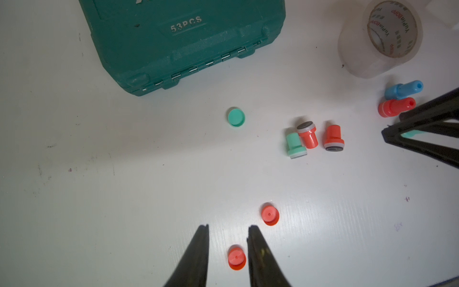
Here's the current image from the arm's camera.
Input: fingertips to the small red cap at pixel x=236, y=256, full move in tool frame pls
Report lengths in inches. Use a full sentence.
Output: To touch the small red cap at pixel x=236, y=256, the robot must shift its gripper 0in right, 6in down and 3in forward.
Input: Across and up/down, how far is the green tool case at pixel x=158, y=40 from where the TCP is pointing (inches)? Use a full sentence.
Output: To center the green tool case on the tool axis, the gripper moves 3in left and 4in up.
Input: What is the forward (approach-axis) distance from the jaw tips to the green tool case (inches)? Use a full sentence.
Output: The gripper's remaining advance to be level with the green tool case is 6in.
